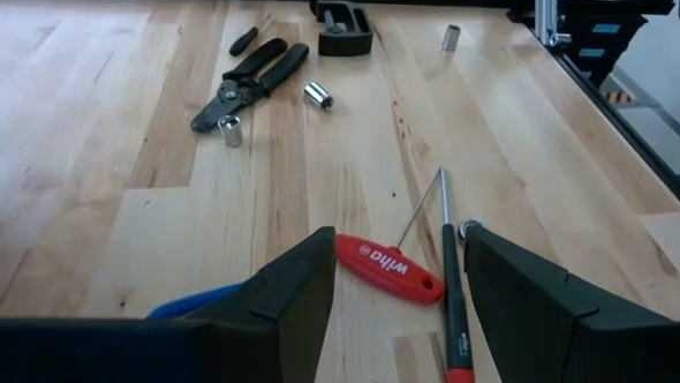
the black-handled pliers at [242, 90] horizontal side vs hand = left
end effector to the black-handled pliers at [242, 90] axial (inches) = 10
